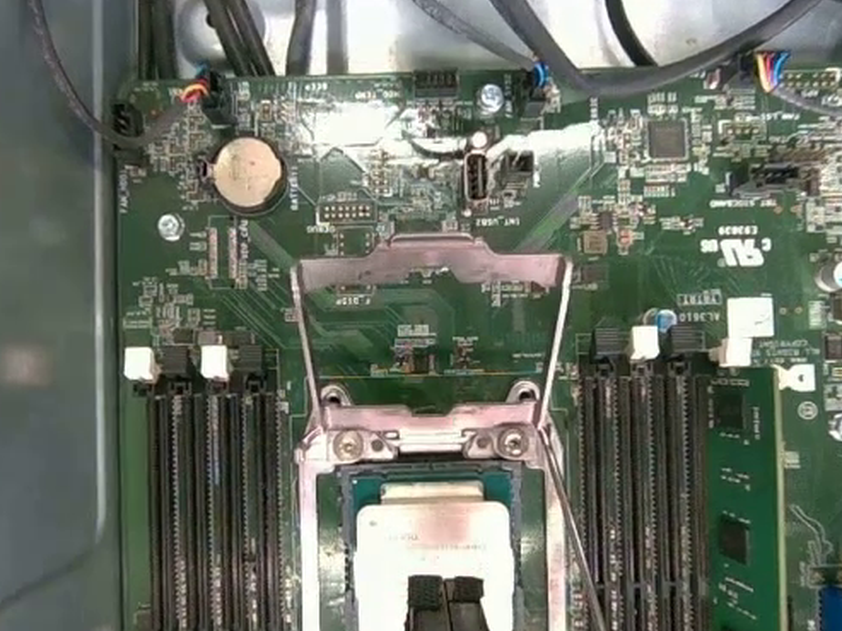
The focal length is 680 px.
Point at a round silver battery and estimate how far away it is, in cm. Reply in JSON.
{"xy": [250, 176], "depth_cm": 19.2}
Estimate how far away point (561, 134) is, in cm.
19.8
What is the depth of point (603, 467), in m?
0.19
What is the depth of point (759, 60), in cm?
18.0
